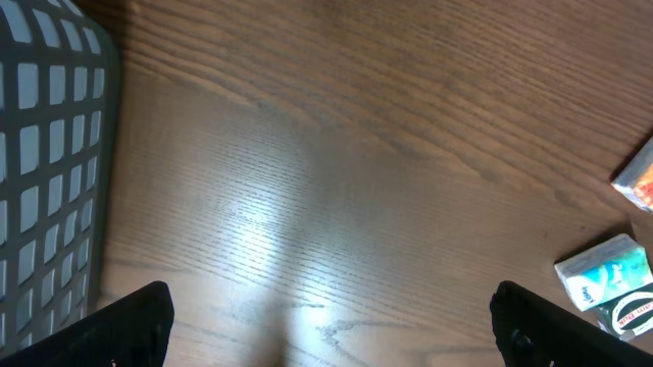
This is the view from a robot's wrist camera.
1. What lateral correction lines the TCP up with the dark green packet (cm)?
About 31.4cm to the right, I think.
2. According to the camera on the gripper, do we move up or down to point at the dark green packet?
Down, in the camera frame.
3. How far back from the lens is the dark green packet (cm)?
Maybe 34.7cm.
